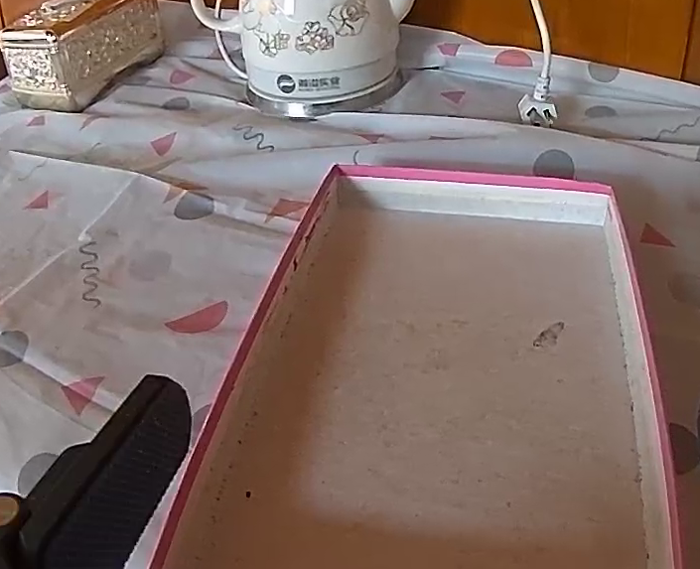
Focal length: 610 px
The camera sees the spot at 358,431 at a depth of 0.279 meters.
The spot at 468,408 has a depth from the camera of 0.283 meters.
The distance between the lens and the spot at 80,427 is 0.288 meters.
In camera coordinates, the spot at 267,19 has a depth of 0.491 meters.
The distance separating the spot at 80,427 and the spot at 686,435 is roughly 0.300 meters.
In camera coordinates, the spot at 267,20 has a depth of 0.492 meters.
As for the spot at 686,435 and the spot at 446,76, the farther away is the spot at 446,76.
